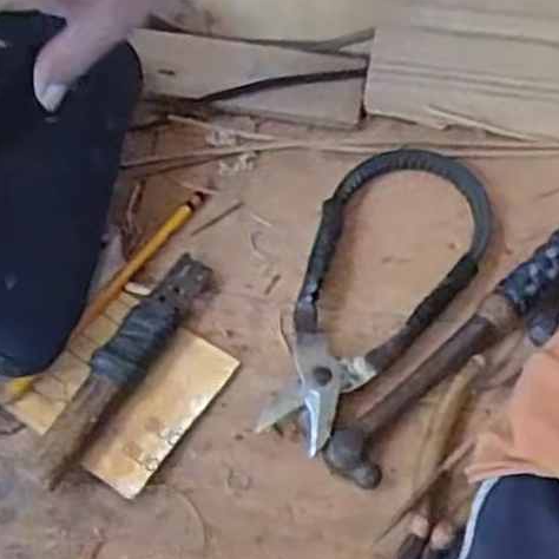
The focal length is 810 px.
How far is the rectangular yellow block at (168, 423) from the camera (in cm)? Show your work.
Edges: (215, 345), (107, 486)
True span parallel to the image plane ≈ 9.8 cm
Apparent span = √((215 - 107)² + (486 - 345)²) = 178 px
Depth = focal length · true span / apparent span = 810 · 9.8 / 178 = 44.6 cm
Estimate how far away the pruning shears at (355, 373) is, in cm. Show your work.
Edges: (478, 176), (256, 430)
True span parallel to the image plane ≈ 20.1 cm
Apparent span = √((478 - 256)² + (430 - 176)²) = 337 px
Depth = focal length · true span / apparent span = 810 · 20.1 / 337 = 48.3 cm
